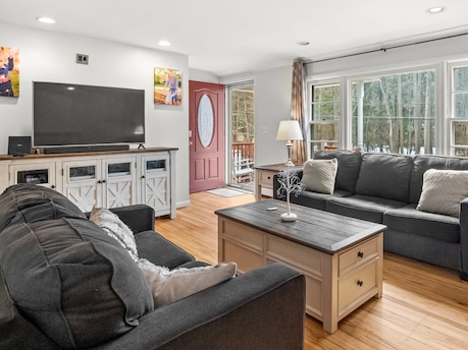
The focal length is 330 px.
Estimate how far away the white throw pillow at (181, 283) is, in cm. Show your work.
Edges: (138, 266), (237, 270)
Real size ≈ 33.7 cm
Size in the image = √((237 - 138)² + (270 - 266)²) = 99 px
Distance = focal length × real size / size in the image = 330 × 33.7 / 99 = 112.3 cm
